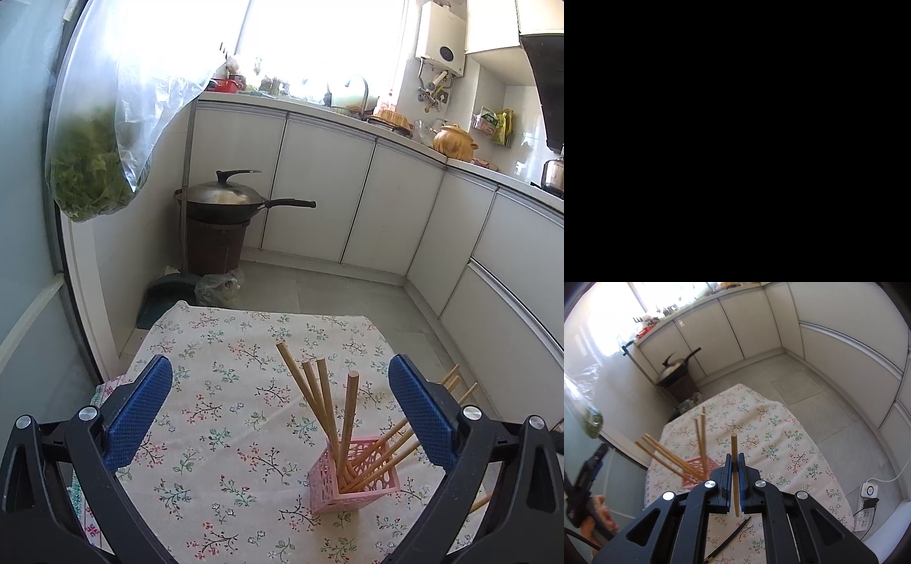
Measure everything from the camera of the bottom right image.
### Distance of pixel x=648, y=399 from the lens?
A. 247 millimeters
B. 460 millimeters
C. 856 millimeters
C

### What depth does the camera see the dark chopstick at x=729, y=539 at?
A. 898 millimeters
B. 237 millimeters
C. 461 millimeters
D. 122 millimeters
B

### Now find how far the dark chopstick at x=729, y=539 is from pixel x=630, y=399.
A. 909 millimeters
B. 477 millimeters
A

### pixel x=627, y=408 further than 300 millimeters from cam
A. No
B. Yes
B

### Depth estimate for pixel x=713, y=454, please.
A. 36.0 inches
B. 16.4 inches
B

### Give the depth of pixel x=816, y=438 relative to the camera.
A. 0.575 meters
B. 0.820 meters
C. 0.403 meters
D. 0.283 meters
A

